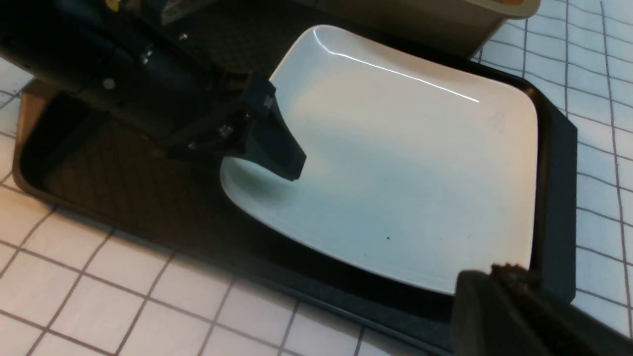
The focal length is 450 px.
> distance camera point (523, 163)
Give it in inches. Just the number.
16.5
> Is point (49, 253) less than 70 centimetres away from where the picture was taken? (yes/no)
Yes.
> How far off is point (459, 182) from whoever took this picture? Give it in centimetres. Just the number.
40.5
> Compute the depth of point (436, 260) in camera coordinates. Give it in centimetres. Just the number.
35.8
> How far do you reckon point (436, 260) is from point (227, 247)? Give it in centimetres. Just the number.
16.4
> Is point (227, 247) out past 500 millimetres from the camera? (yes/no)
No.
